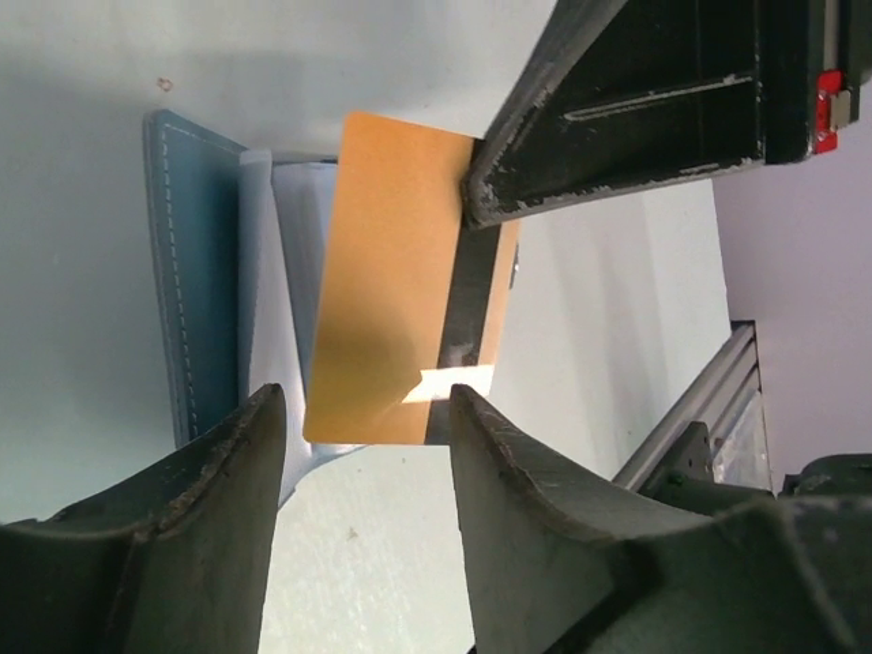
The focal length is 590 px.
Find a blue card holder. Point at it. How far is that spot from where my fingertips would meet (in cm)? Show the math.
Where the fingertips would meet: pixel (366, 399), depth ≈ 14.9 cm
Blue card holder: pixel (190, 156), depth ≈ 17.4 cm
Forward = object depth - fingertip depth = 17.4 - 14.9 = 2.5 cm
Right of the fingertips ≈ -5.3 cm
Down from the fingertips ≈ -6.9 cm
Total distance = √(forward² + right² + down²) = √(2.5² + (-5.3)² + (-6.9)²) = 9.1 cm
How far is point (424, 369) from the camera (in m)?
0.160
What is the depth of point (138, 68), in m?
0.164
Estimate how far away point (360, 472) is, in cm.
21.8
